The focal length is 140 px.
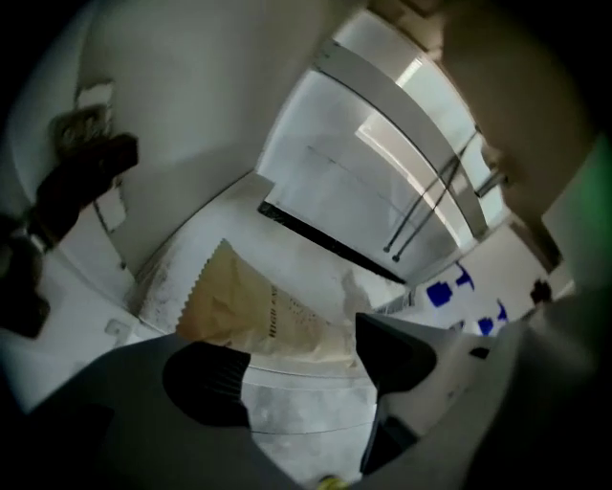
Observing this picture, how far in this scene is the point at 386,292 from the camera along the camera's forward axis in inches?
12.20

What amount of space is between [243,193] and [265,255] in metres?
0.146

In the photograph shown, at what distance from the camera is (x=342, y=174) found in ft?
1.328

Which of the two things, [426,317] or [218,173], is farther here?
[218,173]

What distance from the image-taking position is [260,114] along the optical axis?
0.622ft

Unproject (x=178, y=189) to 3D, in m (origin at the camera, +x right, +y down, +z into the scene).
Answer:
(-0.137, -0.062, 0.120)

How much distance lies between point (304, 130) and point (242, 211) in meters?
0.288

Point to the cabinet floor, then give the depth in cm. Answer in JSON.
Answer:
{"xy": [287, 254], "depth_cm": 22.8}

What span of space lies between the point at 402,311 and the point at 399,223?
1.423 ft

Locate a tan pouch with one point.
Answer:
(251, 304)

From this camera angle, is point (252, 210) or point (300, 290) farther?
point (252, 210)

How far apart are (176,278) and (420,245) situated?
2.451 ft

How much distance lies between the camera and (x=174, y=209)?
12.9 cm

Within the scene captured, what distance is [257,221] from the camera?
23.9 cm

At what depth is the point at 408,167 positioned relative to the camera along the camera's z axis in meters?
0.351

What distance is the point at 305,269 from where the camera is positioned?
0.228 m

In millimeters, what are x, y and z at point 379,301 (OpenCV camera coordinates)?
(153, 117, 273)

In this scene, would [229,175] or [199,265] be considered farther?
[229,175]

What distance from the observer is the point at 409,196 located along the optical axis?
16.19 inches
